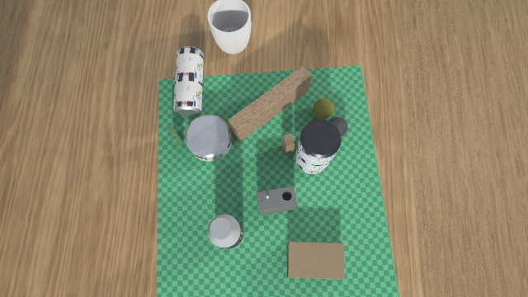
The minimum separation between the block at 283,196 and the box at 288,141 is 7.3cm.
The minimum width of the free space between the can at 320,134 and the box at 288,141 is 0.5cm.
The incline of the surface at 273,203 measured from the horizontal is 1 degree.
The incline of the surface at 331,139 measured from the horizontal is 0 degrees.
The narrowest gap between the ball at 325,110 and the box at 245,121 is 3.2cm.
